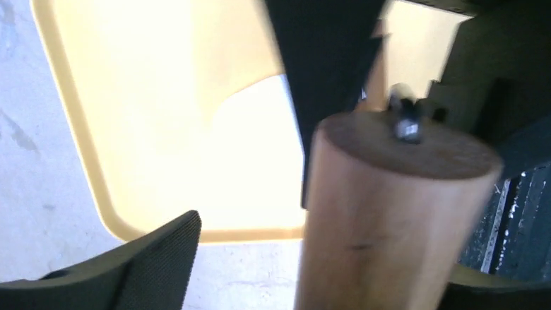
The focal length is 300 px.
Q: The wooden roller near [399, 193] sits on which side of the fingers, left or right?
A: right
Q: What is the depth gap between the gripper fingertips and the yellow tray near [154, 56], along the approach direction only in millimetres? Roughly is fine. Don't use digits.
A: one hundred twenty-four millimetres
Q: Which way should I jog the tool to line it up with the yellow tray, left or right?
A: left
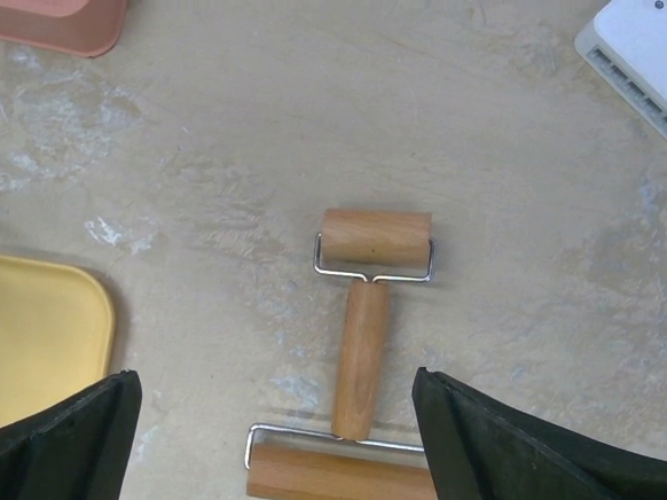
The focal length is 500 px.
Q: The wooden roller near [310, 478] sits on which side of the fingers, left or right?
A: right
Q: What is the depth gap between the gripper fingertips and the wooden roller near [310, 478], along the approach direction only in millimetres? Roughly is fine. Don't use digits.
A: twenty-seven millimetres
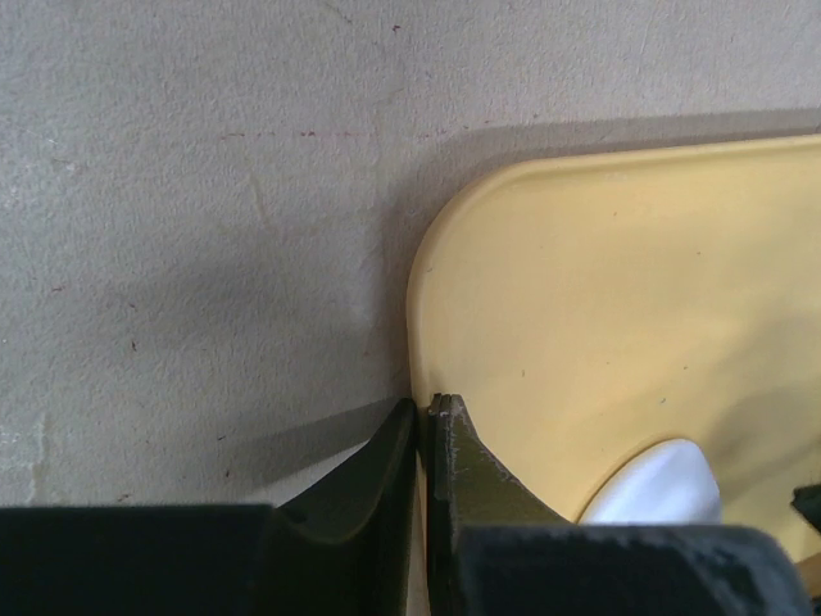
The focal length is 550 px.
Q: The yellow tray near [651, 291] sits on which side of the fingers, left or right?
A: right
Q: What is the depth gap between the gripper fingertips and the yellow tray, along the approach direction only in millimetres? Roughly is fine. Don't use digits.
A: forty-four millimetres
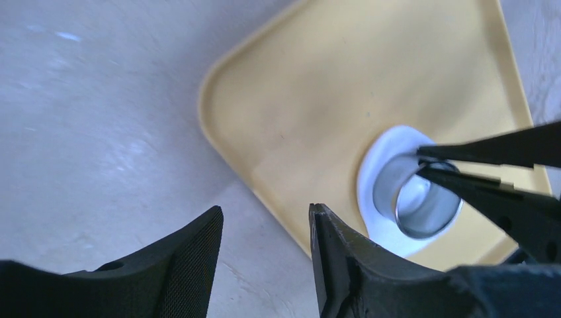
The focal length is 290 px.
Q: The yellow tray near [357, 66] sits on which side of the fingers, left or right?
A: right
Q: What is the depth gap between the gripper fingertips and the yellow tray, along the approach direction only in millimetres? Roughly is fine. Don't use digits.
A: ninety-seven millimetres
